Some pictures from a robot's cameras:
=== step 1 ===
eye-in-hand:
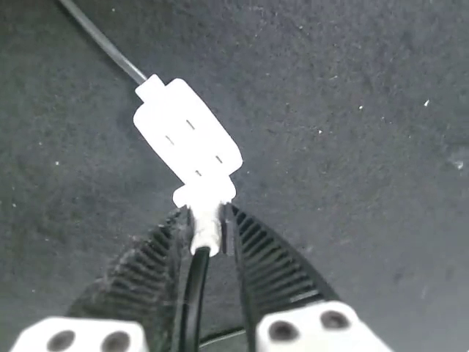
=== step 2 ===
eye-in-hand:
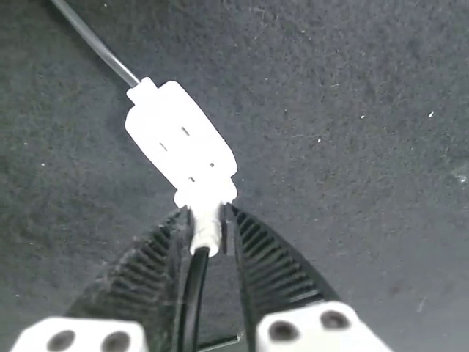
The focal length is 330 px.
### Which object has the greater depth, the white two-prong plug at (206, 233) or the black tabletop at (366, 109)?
The black tabletop.

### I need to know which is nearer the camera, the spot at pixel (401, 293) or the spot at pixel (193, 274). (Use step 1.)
The spot at pixel (193, 274).

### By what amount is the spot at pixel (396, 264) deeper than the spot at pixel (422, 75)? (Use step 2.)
Around 7.0 centimetres.

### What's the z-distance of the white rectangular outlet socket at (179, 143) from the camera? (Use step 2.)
Around 14.9 centimetres.

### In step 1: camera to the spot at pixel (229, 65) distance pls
Around 15.7 centimetres.

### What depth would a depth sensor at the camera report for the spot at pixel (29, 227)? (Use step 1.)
Around 17.7 centimetres.

